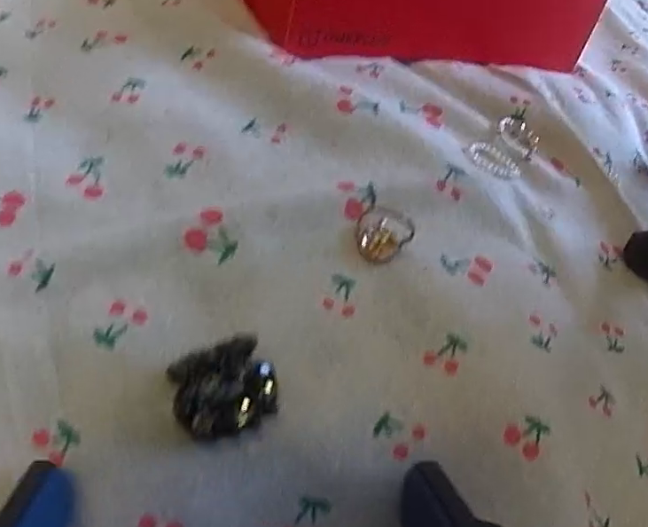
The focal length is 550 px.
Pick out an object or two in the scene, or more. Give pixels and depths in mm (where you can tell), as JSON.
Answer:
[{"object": "gold ring", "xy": [381, 236]}, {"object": "box", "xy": [406, 3], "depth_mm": 206}, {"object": "pearl ring", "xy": [499, 145]}]

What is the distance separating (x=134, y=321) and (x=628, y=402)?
0.486 feet

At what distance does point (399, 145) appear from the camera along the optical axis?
0.600 feet

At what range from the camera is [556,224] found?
192 mm

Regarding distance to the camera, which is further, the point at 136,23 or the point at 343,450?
the point at 136,23

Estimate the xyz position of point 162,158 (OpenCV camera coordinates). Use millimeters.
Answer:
(-49, -34, 163)

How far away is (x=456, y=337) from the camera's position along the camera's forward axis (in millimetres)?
146

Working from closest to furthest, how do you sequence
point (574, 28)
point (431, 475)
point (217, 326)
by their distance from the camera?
point (431, 475) < point (217, 326) < point (574, 28)

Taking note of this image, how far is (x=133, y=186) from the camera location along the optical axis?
15.5 centimetres

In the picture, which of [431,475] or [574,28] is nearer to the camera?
[431,475]

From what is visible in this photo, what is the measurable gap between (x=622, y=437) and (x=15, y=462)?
16.5 centimetres

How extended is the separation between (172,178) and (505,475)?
12.4 centimetres

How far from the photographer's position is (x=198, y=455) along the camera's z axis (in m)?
0.114

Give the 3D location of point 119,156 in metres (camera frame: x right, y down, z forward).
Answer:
(-0.063, -0.035, 0.161)

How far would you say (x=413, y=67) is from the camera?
0.230 meters

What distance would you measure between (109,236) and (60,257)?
0.015 meters

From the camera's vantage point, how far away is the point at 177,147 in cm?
16.6

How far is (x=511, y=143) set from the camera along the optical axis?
212 mm
